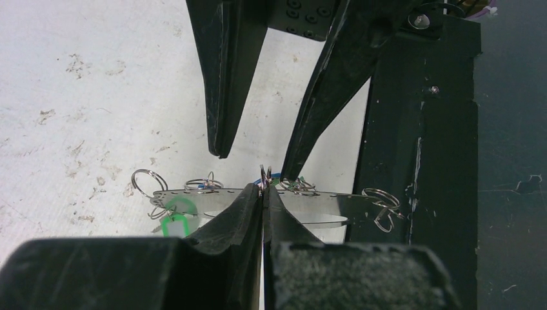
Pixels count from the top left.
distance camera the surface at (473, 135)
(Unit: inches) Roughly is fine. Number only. 13
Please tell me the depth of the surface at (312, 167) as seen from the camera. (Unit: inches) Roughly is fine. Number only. 12
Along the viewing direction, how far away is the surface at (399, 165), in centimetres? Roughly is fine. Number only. 31
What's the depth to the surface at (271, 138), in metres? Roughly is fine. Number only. 0.32
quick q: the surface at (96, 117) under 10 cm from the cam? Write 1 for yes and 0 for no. 0
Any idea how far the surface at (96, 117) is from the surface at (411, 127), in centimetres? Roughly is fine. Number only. 36
